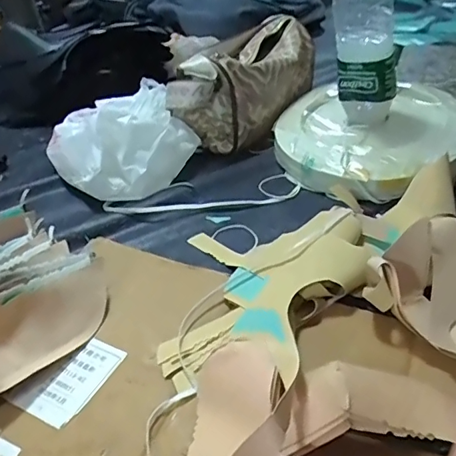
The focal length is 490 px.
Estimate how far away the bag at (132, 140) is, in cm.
64.5
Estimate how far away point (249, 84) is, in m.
0.641
